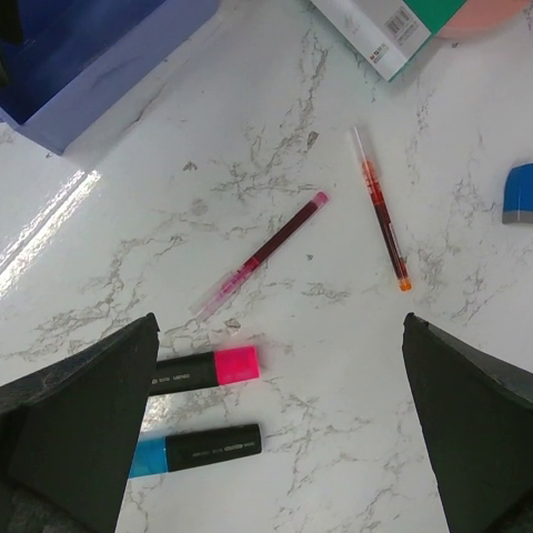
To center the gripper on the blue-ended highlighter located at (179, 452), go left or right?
left
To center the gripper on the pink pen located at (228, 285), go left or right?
left
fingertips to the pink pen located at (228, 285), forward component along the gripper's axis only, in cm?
12.9 cm
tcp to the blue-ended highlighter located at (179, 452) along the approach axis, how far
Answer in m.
0.026 m
